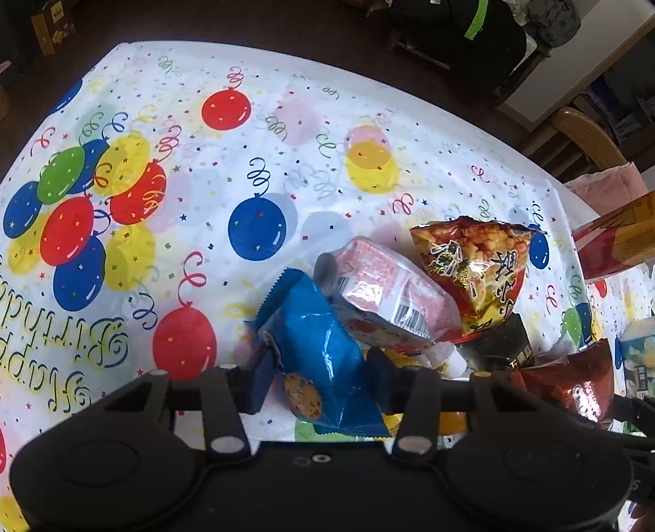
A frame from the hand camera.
[request] How far is the blue cookie packet from me, looking through this camera? (in inches) Use a full sentence.
[reply] The scene depth at the blue cookie packet is 5.3 inches.
[request] Where in the image can you see the balloon-print tablecloth?
[reply] column 287, row 130
[request] Roughly how far is the point at column 371, row 76 from the point at column 406, row 27 in the actual scene? (in inches) Use a full sentence.
[reply] The real-world distance between the point at column 371, row 76 and the point at column 406, row 27 is approximately 13.3 inches.
[request] How far from the camera would you say the point at column 334, row 179 is? (in inches) Use a full sentence.
[reply] As far as I can tell, the point at column 334, row 179 is 9.2 inches from the camera.
[request] What's the camera-distance offset of the point at column 447, row 233 beyond the pink-white pouch at pixel column 389, row 292? (in inches) Use a full sentence.
[reply] The front-to-back separation from the pink-white pouch at pixel column 389, row 292 back to the point at column 447, row 233 is 1.1 inches.
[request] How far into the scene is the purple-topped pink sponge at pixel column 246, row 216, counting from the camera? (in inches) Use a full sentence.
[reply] No purple-topped pink sponge in view, so I can't say.
